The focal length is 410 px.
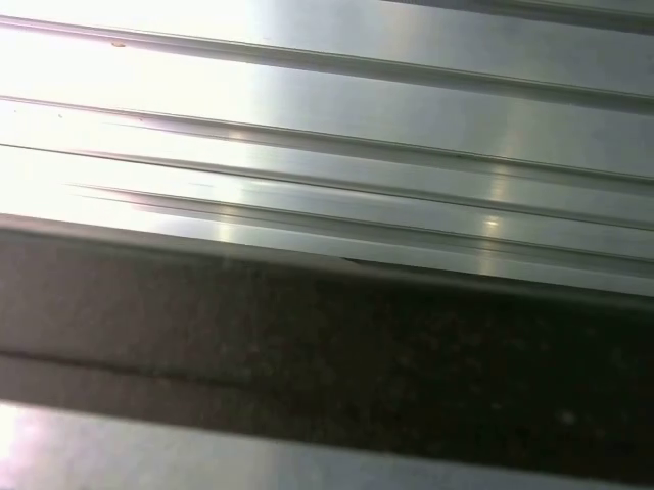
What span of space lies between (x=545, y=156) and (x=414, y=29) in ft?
0.305

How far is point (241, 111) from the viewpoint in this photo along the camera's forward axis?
0.678 feet

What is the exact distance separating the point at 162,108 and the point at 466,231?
0.173 metres

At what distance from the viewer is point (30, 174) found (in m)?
0.216

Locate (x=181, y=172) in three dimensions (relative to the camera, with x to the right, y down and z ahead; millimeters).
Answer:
(-76, -43, 214)

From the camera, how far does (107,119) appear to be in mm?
209

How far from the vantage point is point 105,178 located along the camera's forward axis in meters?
0.216

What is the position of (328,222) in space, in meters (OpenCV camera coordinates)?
(0.002, -0.017, 0.223)

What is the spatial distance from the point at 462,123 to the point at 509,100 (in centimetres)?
2.6

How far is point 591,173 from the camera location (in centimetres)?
21.1

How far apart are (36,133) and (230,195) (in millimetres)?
106

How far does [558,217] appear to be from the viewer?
0.216m

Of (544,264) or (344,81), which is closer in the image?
(344,81)

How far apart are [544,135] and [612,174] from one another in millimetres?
43

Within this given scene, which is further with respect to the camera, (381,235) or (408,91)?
(381,235)

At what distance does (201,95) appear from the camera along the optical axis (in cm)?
20.6

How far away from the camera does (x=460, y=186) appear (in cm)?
21.4

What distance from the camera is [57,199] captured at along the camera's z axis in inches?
8.67

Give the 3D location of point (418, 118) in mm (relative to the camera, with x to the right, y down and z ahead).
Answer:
(48, -68, 206)

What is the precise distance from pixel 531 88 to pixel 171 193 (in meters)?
0.193
